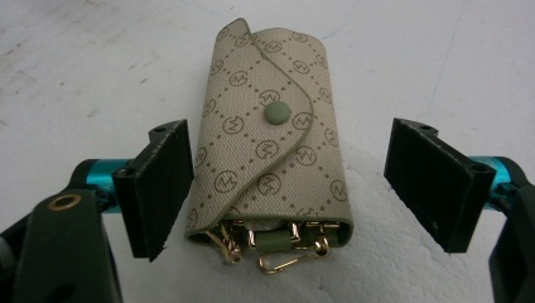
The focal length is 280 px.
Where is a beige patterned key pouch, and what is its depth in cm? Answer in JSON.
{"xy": [270, 202], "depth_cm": 9.5}
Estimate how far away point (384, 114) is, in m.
0.15
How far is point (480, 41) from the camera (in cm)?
19.1
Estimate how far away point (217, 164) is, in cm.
9.9
